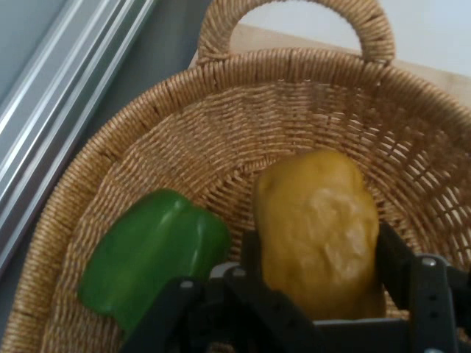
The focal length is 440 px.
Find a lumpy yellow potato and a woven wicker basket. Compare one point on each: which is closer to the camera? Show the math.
Lumpy yellow potato: pixel (316, 220), depth ≈ 16.1 cm
Woven wicker basket: pixel (309, 95), depth ≈ 27.4 cm
Compare the depths: 16.1 < 27.4
Closer to the camera: lumpy yellow potato
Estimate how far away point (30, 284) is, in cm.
23.3
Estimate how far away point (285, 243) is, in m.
0.161
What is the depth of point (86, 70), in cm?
45.9
